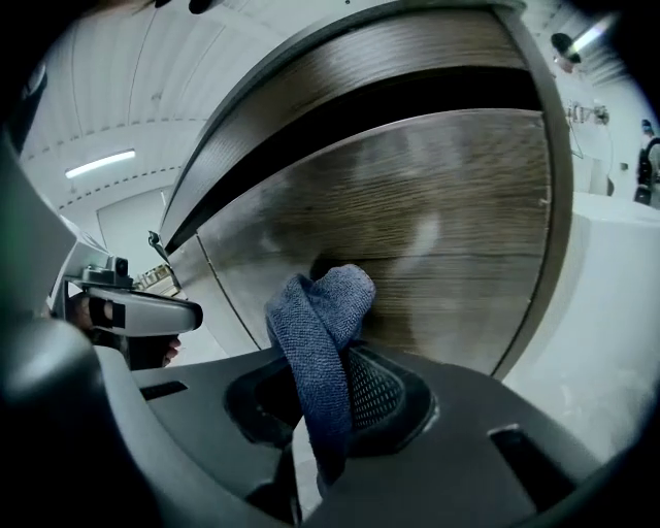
Input: How far into the scene is the point at (x=255, y=189), counting from the camera?
a. 0.070 meters b. 0.115 meters
Output: b
Input: Quick check: how far is the point at (x=255, y=189) from the point at (x=242, y=271)?
a. 0.159 meters b. 0.102 meters
Output: b
Input: the depth at the point at (x=427, y=160)?
a. 0.136 meters b. 0.062 meters c. 0.092 meters d. 0.202 meters
Output: b
Input: Could you tell me how far apart the point at (x=427, y=160) and the point at (x=211, y=257) really are?
a. 0.182 meters b. 0.272 meters c. 0.122 meters
Output: b
Input: How much distance separates the camera from the point at (x=211, y=257)?
a. 0.822 meters b. 0.203 meters c. 0.409 meters
Output: b
